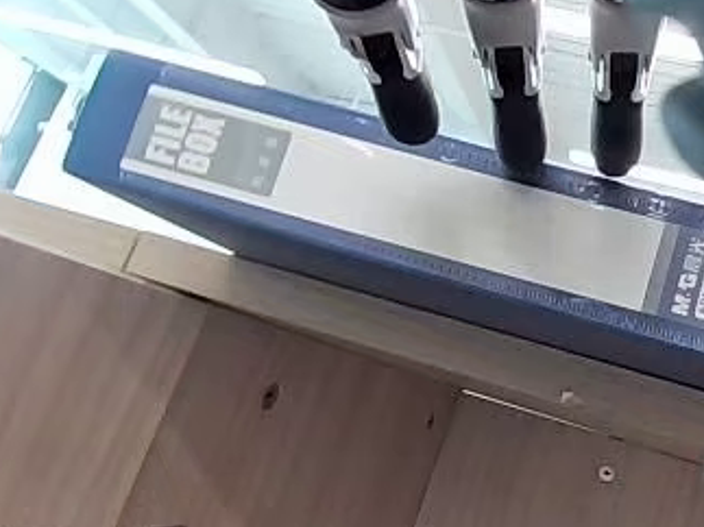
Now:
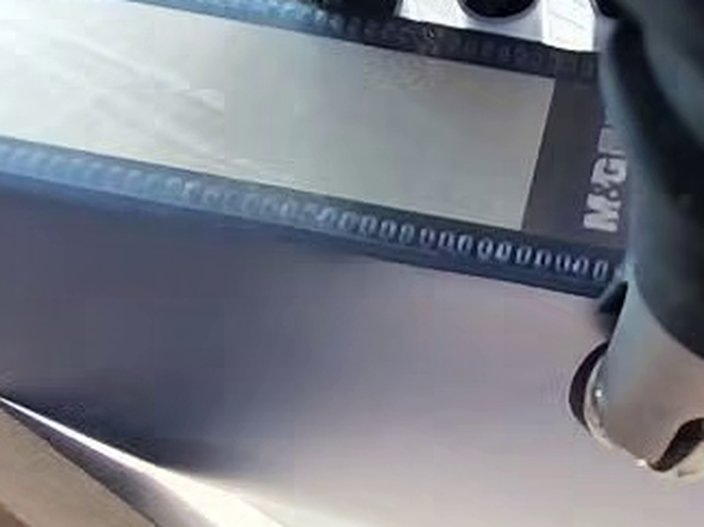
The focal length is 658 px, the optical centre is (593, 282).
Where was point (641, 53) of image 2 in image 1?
on the gripper
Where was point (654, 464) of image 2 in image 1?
on the gripper
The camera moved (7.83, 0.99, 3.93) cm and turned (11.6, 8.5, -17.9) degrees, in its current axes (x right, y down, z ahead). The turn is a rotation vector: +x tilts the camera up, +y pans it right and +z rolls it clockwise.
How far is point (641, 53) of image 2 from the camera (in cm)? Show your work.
In image 1: it moves with the camera, so can't triangulate
Depth ≈ 5.1 cm
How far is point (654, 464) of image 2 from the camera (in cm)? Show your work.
In image 1: it moves with the camera, so can't triangulate
Depth ≈ 9.2 cm
